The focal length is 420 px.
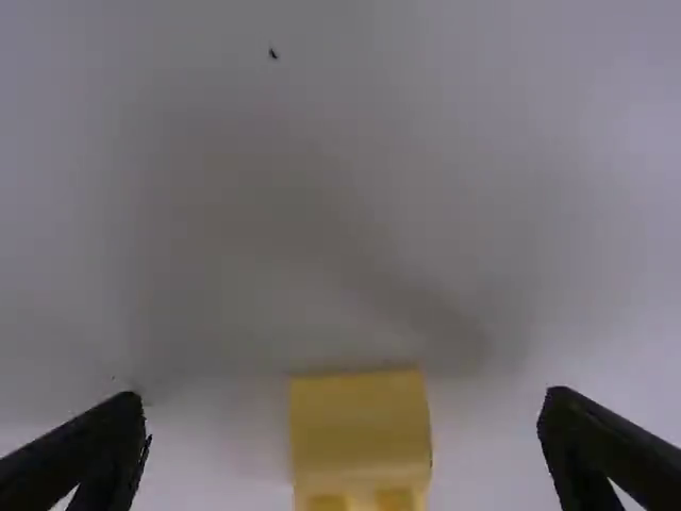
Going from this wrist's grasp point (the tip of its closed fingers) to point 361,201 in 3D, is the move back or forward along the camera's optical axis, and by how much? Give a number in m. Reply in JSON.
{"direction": "back", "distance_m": 0.019}

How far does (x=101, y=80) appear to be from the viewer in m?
0.061

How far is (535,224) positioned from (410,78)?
4.0 centimetres

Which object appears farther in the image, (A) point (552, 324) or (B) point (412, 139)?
(A) point (552, 324)

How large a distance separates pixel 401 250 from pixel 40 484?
72mm

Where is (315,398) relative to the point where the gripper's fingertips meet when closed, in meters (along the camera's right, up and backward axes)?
(-0.007, 0.003, -0.003)

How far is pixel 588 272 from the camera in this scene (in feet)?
0.302

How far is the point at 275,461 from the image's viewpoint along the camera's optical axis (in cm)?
11.8

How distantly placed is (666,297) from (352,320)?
3.00 inches

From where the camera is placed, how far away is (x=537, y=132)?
0.238 feet

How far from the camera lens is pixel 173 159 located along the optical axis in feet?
0.223

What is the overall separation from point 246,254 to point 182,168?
2.0 centimetres

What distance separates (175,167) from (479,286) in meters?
0.065

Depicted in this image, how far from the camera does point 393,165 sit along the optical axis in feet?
0.240

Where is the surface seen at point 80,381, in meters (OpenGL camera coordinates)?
(-0.059, -0.027, -0.093)

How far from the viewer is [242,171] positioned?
71 millimetres

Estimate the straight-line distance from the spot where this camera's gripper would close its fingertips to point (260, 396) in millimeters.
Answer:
22

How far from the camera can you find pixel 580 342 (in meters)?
0.105

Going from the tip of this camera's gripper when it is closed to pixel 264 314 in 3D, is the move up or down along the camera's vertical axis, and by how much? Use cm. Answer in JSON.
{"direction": "up", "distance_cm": 2.3}

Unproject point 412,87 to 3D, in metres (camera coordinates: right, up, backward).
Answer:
(0.011, 0.027, -0.066)

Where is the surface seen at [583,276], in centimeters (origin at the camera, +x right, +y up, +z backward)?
(5.4, -0.4, -9.2)

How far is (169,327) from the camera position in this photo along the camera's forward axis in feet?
0.286

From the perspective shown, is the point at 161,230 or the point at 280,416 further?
the point at 280,416
